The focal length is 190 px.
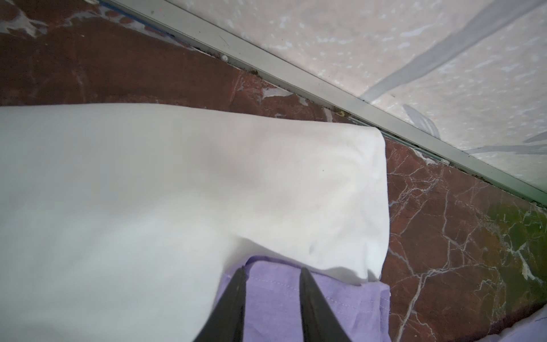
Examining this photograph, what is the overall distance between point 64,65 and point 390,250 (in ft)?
1.064

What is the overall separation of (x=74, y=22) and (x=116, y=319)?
186mm

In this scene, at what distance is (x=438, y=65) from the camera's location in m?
0.172

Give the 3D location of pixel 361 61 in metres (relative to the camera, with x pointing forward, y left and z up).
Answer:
(0.189, -0.087, 0.099)

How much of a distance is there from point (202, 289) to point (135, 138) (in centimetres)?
10.1

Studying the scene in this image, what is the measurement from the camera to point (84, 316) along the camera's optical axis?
4.05 inches

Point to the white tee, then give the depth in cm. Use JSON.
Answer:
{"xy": [177, 177], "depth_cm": 12.6}

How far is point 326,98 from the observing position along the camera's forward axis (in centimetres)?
22.0

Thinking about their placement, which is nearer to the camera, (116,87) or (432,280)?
(116,87)

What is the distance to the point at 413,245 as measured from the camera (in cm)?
22.5

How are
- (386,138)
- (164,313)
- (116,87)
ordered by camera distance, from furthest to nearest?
1. (386,138)
2. (116,87)
3. (164,313)

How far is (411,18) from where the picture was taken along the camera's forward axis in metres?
0.142

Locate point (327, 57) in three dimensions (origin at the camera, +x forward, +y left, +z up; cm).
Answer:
(19.3, -5.5, 10.5)

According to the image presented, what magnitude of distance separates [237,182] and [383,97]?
0.202 m

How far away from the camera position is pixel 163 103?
15.0 centimetres

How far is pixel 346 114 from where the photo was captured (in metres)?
0.230

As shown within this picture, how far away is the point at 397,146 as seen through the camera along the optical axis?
0.742 ft

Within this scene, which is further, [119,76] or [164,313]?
[119,76]
